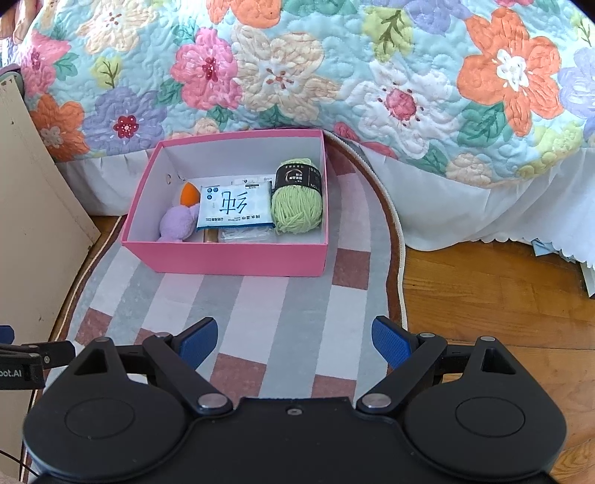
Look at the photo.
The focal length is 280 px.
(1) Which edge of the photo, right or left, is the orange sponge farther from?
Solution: Right.
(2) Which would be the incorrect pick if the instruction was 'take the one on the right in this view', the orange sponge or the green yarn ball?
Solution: The orange sponge.
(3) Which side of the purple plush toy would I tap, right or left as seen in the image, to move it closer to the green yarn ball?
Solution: Left.
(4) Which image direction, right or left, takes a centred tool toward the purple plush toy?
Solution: Left.
